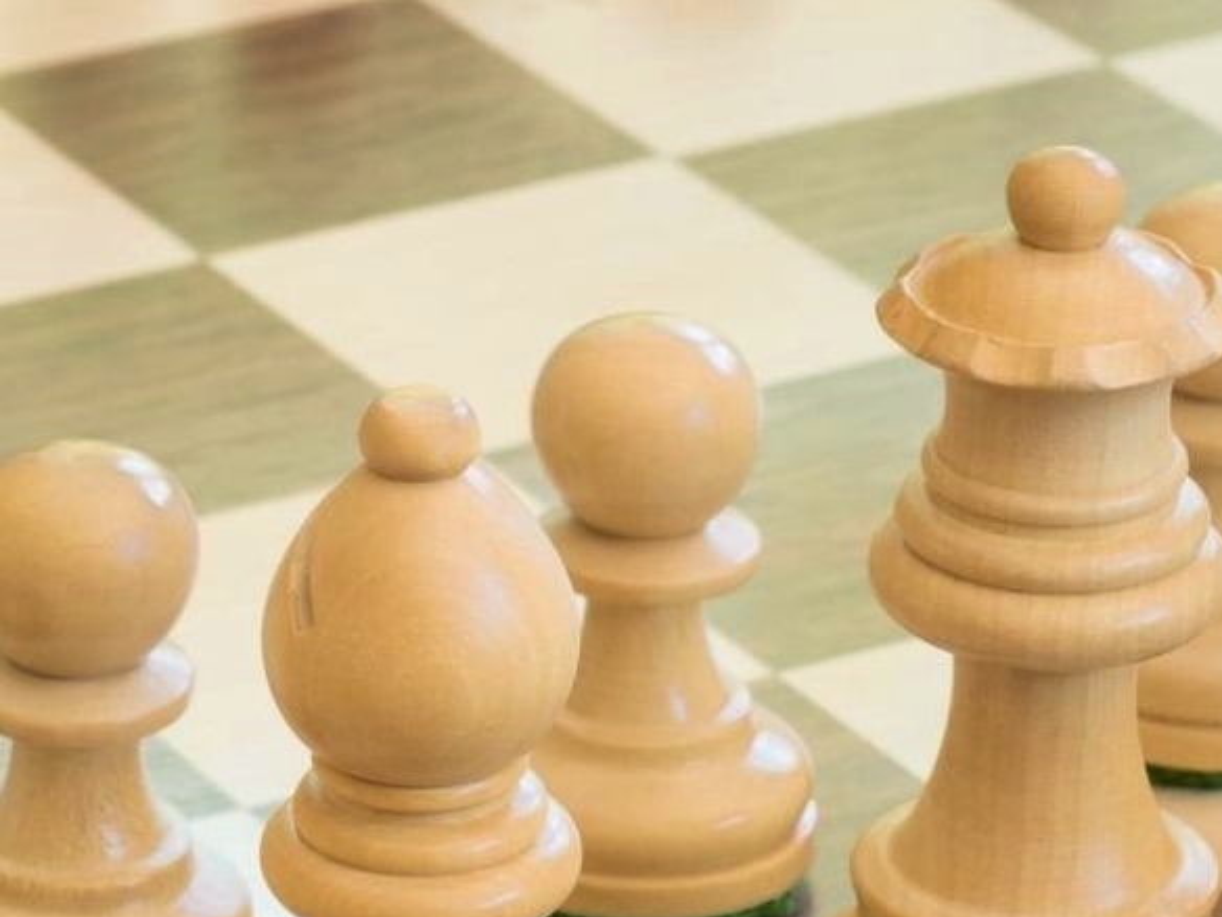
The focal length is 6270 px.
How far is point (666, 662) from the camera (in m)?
0.499
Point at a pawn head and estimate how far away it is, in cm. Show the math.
Pixel: (645, 426)
Edge pixels: (551, 352), (737, 493)
Size in pixels = sqrt((737 - 551)^2 + (493 - 352)^2) = 233 px
Real size ≈ 1.8 cm
Depth = focal length * real size / size in pixels = 6270 * 1.8 / 233 = 48.4 cm
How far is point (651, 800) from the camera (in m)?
0.496
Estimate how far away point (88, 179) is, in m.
0.651
